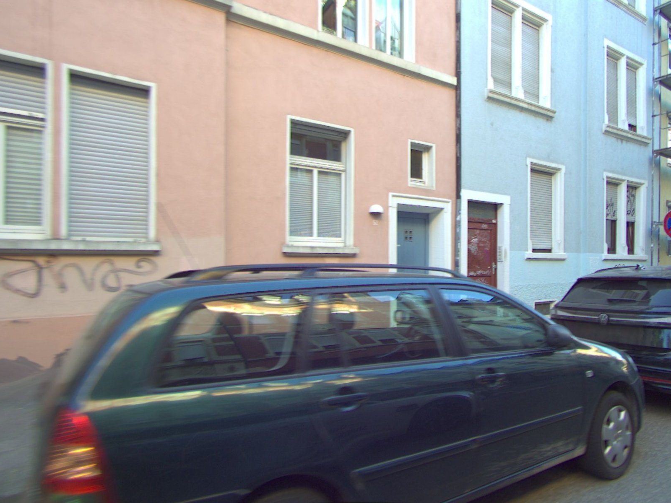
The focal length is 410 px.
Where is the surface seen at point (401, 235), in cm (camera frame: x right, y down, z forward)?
(131, -30, 806)

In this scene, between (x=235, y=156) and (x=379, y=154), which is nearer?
(x=235, y=156)

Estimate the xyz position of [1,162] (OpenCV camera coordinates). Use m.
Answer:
(-3.71, -0.95, 4.86)

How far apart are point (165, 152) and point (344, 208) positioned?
9.41 ft

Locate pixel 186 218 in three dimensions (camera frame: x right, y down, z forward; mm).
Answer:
(-1943, -421, 5569)

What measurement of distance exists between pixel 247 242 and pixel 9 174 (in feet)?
9.09

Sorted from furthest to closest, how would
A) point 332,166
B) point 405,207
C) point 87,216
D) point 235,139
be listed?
point 405,207
point 332,166
point 235,139
point 87,216

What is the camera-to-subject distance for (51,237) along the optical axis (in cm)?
481

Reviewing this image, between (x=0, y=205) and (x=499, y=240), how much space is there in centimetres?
837

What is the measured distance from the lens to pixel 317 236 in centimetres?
690

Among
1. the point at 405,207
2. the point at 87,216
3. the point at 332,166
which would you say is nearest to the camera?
the point at 87,216

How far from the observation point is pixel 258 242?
621 cm

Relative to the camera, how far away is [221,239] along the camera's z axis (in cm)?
586

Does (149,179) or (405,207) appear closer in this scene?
(149,179)

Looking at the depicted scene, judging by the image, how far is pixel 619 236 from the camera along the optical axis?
11.1 m

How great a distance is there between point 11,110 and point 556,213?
34.2 feet

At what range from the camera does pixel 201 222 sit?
5690 mm

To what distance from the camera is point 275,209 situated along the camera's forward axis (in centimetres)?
634

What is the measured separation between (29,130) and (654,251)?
15.6 metres

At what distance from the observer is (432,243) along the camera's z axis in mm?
8199

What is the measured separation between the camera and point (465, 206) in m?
8.67

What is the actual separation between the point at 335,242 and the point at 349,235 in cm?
34

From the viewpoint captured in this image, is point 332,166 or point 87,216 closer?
point 87,216
